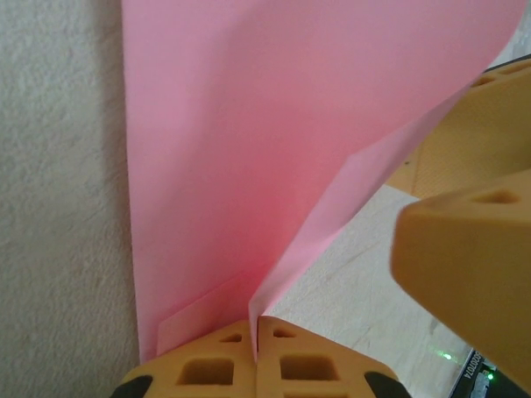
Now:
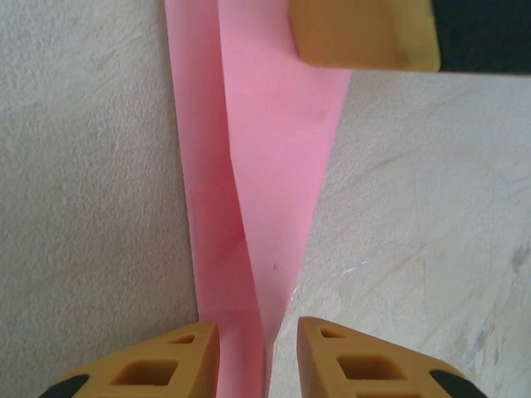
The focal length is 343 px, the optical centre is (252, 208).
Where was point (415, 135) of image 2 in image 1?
[378, 231]
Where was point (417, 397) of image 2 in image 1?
on the gripper
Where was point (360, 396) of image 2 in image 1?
on the gripper
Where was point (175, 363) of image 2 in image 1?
on the gripper
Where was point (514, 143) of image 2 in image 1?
hidden
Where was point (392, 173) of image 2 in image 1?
[356, 267]
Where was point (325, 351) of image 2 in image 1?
on the gripper
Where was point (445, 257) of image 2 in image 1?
[385, 333]
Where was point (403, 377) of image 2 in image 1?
on the gripper
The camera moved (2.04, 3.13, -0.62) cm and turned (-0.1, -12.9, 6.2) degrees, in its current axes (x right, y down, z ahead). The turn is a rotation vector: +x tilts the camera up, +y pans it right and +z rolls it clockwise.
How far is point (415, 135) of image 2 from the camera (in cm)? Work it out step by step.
In image 1: (378, 231)
Lens distortion: small
Corrected for the turn = (378, 231) rotated by (0.1, 12.9, -6.2) degrees = (477, 213)
Parallax in y = 213 − 135 = 78 px
Pixels from centre = 213 − 208 = 5 px
Depth = (focal length × move down − pixels from centre × move ahead) / parallax = (343 × 3.13 − 5 × (-0.62)) / 78 = (1073.59 − (-3.1)) / 78 = 1076.69 / 78 = 13.8 cm
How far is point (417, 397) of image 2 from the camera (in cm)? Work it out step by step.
In image 1: it moves with the camera, so can't triangulate
Depth ≈ 5.7 cm
